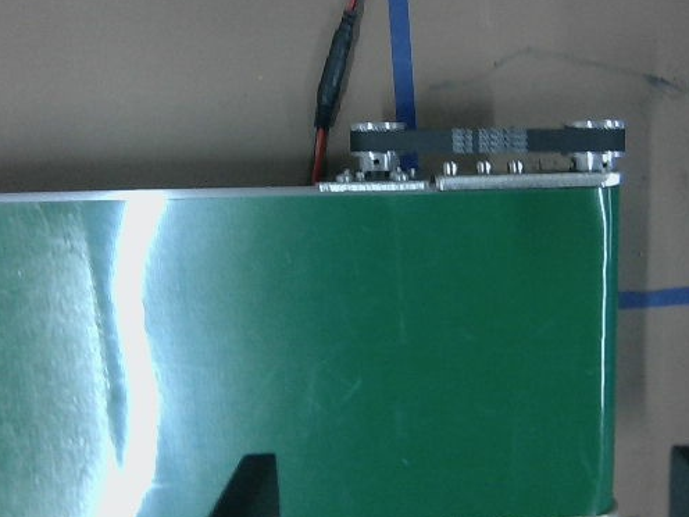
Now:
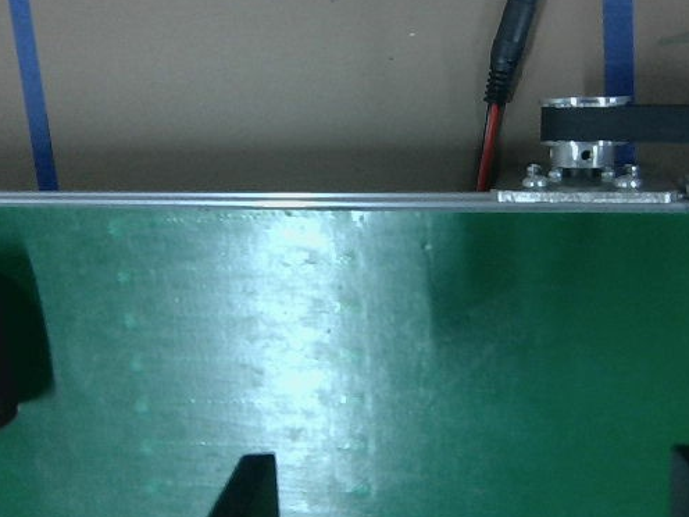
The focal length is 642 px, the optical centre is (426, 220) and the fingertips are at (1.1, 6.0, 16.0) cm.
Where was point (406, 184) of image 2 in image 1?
[257, 185]
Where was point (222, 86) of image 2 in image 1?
[109, 113]
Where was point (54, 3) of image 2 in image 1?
out of view
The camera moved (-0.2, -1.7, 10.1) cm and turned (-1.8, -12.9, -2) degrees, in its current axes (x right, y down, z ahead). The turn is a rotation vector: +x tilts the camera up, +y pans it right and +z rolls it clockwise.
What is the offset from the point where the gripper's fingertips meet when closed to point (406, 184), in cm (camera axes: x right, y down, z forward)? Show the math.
In image 1: (257, 185)
Lens distortion: small
With the camera's turn undone = (257, 185) rotated by (1.8, 12.9, 2) degrees = (407, 163)
Parallax in y = 163 - 184 = -21 px
Pixels from centre = 163 - 220 = -57 px
Depth = (focal length * move down - pixels from centre * move ahead) / parallax = (642 * (-1.7) - (-57) * 10.1) / (-21) = (-1091.4 - (-575.7)) / (-21) = -515.7 / (-21) = 24.6 cm
Right of the camera = (x - centre x) * depth / focal length = (406 - 426) * 24.6 / 642 = -0.8 cm
Down from the camera = (y - centre y) * depth / focal length = (184 - 220) * 24.6 / 642 = -1.4 cm
From the fingertips = (right, down, depth) - fingertips = (-0.8, -1.4, 24.6) - (1.1, 6.0, 16.0) = (-1.9, -7.4, 8.6) cm
If I closed now, would that point be between the fingertips? no
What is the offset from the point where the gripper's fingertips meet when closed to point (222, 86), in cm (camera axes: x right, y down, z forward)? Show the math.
In image 1: (109, 113)
Lens distortion: small
With the camera's turn undone = (109, 113) rotated by (1.8, 12.9, 2) degrees = (276, 93)
Parallax in x = 276 - 222 = 54 px
Pixels from centre = 276 - 426 = -150 px
Depth = (focal length * move right - pixels from centre * move ahead) / parallax = (642 * (-0.2) - (-150) * 10.1) / 54 = (-128.4 - (-1515)) / 54 = 1386.6 / 54 = 25.7 cm
Right of the camera = (x - centre x) * depth / focal length = (222 - 426) * 25.7 / 642 = -8.2 cm
Down from the camera = (y - centre y) * depth / focal length = (86 - 220) * 25.7 / 642 = -5.4 cm
From the fingertips = (right, down, depth) - fingertips = (-8.2, -5.4, 25.7) - (1.1, 6.0, 16.0) = (-9.3, -11.4, 9.7) cm
If I closed now, would that point be between the fingertips? no
